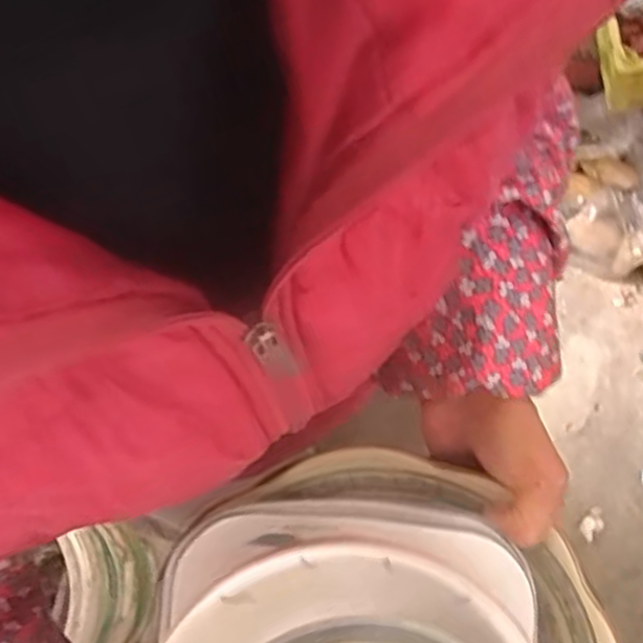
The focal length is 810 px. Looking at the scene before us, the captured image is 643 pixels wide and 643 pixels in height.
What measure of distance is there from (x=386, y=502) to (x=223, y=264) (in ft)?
0.754

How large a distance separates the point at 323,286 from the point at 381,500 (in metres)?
0.208

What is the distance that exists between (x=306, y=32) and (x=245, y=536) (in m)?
0.294

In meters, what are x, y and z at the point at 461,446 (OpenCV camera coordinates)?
(0.075, 0.067, 0.424)

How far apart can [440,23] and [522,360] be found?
0.262m

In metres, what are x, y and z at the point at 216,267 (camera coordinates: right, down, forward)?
(-0.027, -0.014, 0.227)

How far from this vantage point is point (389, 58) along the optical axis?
172mm

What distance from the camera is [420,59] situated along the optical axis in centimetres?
17.0

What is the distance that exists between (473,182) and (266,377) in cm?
9.0

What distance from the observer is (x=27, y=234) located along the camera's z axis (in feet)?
0.572

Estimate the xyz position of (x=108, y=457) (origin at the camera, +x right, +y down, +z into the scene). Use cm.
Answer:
(-6.1, 4.1, 24.9)

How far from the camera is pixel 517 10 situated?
167 mm

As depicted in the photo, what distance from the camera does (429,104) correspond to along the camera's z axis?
0.577 ft

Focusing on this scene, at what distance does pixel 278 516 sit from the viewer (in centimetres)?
41.8

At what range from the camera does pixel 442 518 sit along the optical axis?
0.409 meters

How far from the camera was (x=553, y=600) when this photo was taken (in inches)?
16.00

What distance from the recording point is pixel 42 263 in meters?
0.174

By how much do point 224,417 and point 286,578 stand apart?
0.144 m
